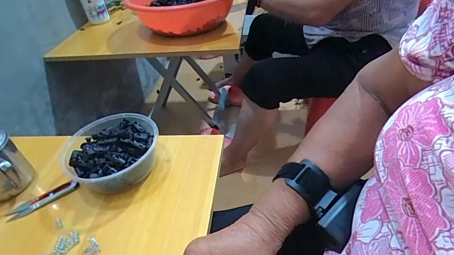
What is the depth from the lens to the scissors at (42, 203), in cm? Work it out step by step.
Edge pixels: (7, 221), (79, 184)
True size across the line of sight ≈ 12.3 cm
Size in pixels = √((79 − 7)² + (221 − 184)²) = 81 px
Focal length ≈ 280 px
Depth = focal length × true size ÷ size in pixels = 280 × 12.3 ÷ 81 = 42.5 cm
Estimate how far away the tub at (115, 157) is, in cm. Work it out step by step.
Edge pixels: (61, 153), (155, 153)
True size across the line of sight ≈ 14.8 cm
Size in pixels = 155 − 61 = 94 px
Depth = focal length × true size ÷ size in pixels = 280 × 14.8 ÷ 94 = 44.1 cm
